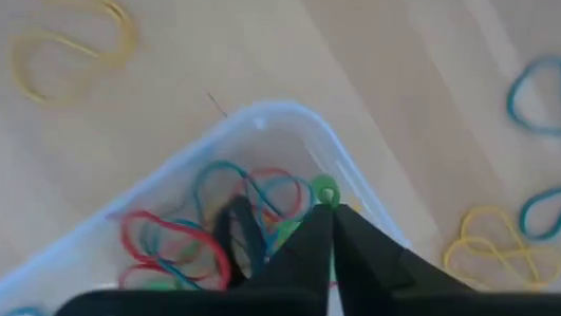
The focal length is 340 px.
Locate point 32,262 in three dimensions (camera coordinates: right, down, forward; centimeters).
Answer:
(-16.0, 6.8, 22.5)

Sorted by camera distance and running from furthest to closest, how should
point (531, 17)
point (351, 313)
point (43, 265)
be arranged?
point (43, 265), point (531, 17), point (351, 313)

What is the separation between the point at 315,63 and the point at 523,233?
0.175 meters

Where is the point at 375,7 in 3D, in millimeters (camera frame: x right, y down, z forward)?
(56, -88, 200)

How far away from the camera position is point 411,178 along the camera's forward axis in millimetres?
213

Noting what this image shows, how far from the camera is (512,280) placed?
0.221 metres

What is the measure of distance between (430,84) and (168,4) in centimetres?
16.2

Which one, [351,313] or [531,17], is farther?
[531,17]

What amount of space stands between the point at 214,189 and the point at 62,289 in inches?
4.82

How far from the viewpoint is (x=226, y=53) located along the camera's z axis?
0.674 ft

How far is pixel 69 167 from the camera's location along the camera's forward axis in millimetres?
216

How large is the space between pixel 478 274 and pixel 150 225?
216mm

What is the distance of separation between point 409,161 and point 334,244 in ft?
0.477

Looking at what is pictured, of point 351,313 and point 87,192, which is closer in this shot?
point 351,313

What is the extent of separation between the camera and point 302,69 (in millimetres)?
206

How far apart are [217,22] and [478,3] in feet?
0.505

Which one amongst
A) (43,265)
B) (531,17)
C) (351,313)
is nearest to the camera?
(351,313)

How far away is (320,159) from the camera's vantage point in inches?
8.32

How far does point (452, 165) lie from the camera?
0.694 ft

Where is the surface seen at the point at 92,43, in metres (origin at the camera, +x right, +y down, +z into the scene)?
(-0.110, -0.067, 0.206)

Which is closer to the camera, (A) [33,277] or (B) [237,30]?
(B) [237,30]

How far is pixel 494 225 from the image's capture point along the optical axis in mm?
216

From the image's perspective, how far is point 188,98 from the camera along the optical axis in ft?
0.686
